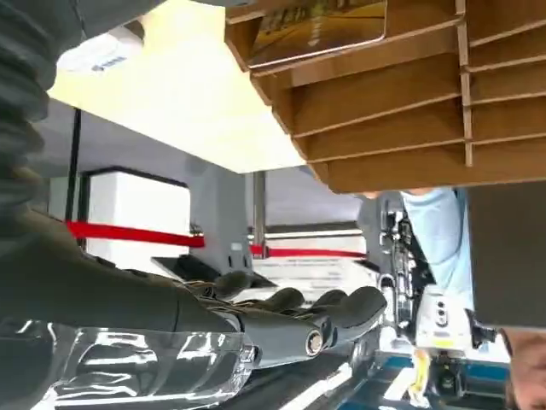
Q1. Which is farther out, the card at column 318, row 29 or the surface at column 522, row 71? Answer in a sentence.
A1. In terms of distance to the camera, between the card at column 318, row 29 and the surface at column 522, row 71 the larger belongs to the surface at column 522, row 71.

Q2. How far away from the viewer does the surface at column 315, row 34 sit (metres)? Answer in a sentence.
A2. The surface at column 315, row 34 appears at a camera distance of 0.145 metres.

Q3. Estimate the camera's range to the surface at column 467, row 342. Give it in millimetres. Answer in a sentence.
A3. Along the camera's viewing axis, the surface at column 467, row 342 is 1818 millimetres out.

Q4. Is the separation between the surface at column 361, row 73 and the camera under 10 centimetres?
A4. No.

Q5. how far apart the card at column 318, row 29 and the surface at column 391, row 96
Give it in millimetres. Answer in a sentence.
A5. The card at column 318, row 29 and the surface at column 391, row 96 sit about 73 millimetres from each other.

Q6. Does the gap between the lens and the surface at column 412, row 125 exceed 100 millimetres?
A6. Yes.

